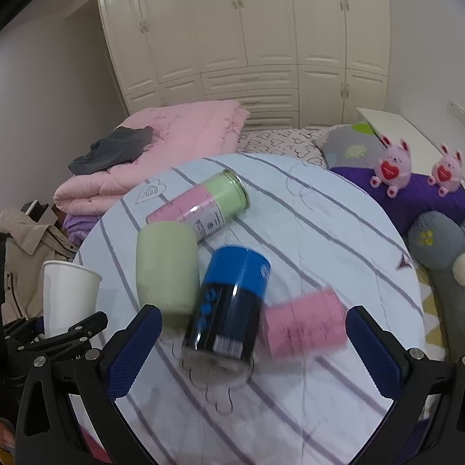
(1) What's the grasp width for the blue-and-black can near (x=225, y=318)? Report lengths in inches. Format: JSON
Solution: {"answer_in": 2.3}
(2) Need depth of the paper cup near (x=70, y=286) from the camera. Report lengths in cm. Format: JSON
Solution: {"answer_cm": 14.8}
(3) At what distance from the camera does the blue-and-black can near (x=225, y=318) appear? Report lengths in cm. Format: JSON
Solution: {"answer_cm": 17.5}
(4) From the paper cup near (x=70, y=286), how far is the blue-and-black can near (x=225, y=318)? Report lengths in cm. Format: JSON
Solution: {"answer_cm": 14.8}
